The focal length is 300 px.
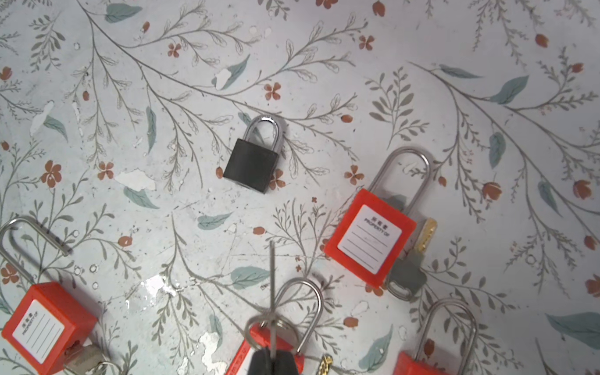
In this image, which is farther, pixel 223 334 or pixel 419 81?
pixel 419 81

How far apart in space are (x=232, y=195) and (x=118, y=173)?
92 millimetres

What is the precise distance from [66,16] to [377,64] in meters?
0.259

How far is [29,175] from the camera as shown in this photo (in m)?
0.217

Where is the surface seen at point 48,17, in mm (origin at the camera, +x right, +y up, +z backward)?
(-216, 136, -238)

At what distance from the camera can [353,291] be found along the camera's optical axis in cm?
19.7

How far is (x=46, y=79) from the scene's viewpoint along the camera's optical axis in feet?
0.753

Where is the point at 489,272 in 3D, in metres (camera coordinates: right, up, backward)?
(0.119, -0.051, -0.197)

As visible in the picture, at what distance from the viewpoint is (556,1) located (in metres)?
0.225

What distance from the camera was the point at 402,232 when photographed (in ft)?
0.602

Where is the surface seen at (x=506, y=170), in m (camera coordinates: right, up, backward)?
(0.134, 0.010, -0.207)

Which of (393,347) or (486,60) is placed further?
(486,60)

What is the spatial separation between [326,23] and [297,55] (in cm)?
3.2

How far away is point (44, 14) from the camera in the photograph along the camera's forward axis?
23.9cm

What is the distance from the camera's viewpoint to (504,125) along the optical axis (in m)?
0.212

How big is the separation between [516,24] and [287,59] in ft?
0.525

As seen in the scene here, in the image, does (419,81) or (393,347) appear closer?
(393,347)

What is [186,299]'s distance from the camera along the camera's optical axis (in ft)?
0.651

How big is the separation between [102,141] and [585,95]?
34.2 centimetres

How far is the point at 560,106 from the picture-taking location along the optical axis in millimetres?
213

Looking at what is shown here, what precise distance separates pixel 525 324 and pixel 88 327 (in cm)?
28.6
